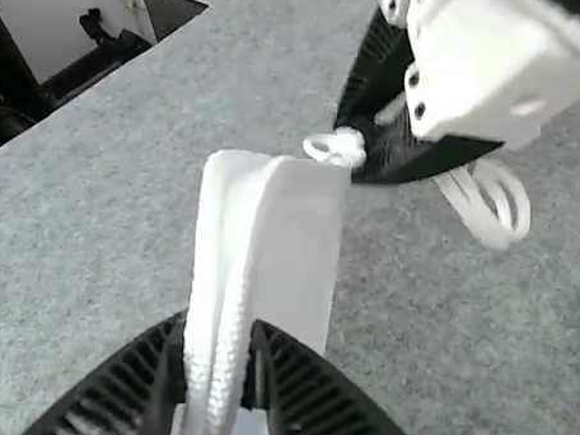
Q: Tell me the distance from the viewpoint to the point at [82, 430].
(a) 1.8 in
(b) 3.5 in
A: (b)
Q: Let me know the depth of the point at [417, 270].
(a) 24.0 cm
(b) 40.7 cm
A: (b)
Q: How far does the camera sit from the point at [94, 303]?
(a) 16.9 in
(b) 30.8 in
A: (a)
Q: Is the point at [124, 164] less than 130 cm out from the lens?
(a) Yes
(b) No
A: (a)
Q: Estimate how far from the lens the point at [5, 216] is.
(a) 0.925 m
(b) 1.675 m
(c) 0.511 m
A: (c)
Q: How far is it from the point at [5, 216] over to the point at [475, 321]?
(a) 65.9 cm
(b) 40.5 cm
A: (b)
